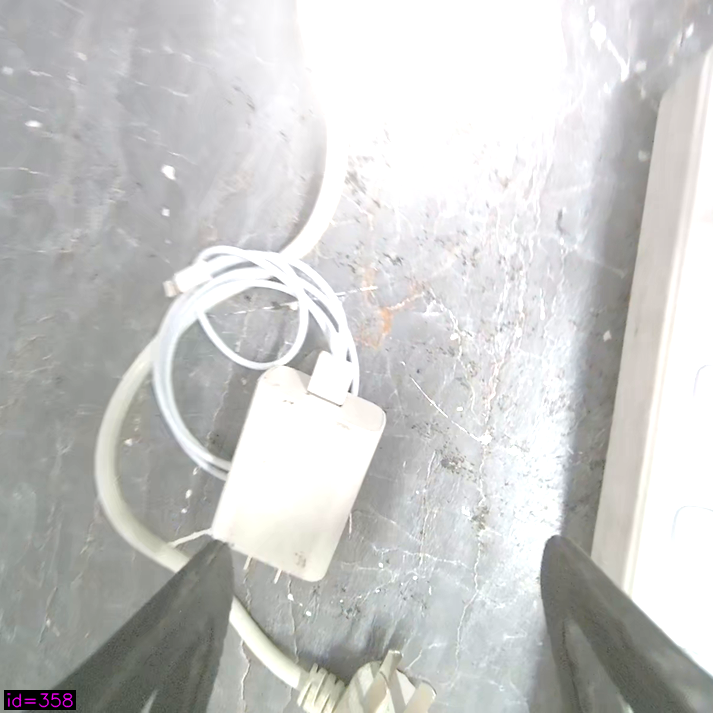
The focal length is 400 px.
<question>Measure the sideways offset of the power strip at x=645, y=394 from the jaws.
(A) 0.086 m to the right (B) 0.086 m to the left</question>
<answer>A</answer>
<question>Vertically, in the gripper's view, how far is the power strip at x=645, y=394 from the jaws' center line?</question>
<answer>0.012 m up</answer>
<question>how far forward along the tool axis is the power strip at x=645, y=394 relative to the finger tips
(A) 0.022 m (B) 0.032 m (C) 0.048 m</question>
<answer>C</answer>
